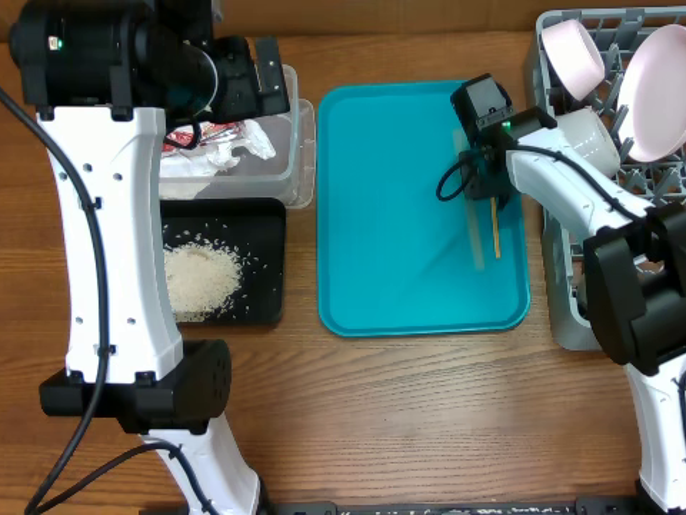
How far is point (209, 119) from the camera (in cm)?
56.5
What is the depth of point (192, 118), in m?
0.567
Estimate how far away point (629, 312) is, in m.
0.547
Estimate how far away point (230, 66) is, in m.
0.558
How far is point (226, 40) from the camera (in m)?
0.556
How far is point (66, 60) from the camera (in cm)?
38.5
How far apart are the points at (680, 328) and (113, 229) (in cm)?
45.2
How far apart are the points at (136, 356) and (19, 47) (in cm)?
19.8
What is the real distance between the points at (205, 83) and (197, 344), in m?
0.205
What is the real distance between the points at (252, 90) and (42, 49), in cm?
19.3
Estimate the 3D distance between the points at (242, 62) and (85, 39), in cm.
18.5
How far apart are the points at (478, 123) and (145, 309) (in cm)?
46.2
